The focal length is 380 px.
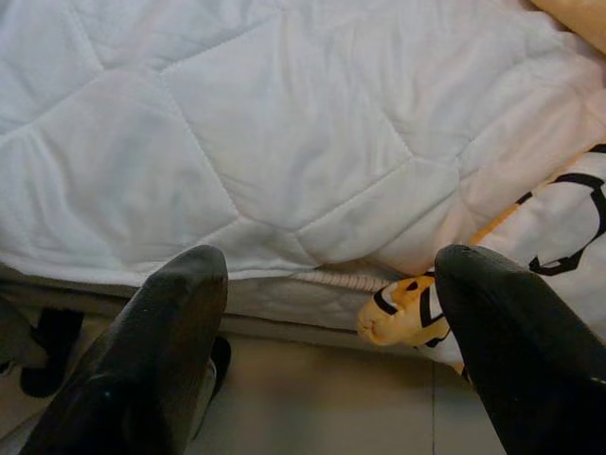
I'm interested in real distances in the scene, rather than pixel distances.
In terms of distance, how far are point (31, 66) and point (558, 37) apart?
0.327 metres

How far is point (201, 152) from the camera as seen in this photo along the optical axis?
0.219m

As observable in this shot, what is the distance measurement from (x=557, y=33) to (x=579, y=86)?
0.131 ft

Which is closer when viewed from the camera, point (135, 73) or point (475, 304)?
point (475, 304)

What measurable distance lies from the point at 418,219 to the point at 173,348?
0.671 feet

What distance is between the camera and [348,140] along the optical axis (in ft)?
0.754

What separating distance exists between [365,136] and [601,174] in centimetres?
13.2

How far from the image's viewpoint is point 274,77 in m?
0.225

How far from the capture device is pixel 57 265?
0.737 feet

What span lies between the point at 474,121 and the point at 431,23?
0.232 ft

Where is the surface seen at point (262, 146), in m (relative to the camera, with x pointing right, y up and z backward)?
(-0.022, 0.045, -0.223)

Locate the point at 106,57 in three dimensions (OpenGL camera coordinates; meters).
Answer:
(-0.107, 0.092, -0.212)

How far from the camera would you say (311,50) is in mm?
232

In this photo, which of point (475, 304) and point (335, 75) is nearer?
point (475, 304)

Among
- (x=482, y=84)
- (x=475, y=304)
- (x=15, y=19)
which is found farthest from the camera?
(x=482, y=84)

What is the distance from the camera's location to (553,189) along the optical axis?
0.219 metres

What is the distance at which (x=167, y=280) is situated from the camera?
2.95 inches

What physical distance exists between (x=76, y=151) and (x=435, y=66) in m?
0.219

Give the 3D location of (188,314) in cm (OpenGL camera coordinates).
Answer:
(-2.0, -1.6, -6.9)

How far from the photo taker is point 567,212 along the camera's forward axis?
22.4 cm

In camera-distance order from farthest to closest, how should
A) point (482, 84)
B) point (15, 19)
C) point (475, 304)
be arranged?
point (482, 84) → point (15, 19) → point (475, 304)

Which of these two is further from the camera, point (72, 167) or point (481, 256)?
point (72, 167)

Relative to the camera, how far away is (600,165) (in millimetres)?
213
